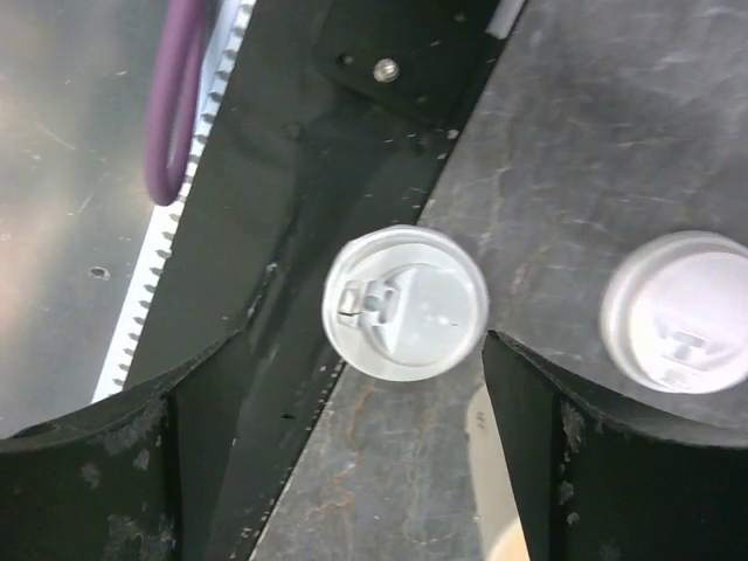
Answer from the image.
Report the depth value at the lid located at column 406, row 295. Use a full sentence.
The distance from the camera to the lid located at column 406, row 295 is 24.5 cm.
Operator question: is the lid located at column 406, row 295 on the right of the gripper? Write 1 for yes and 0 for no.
1
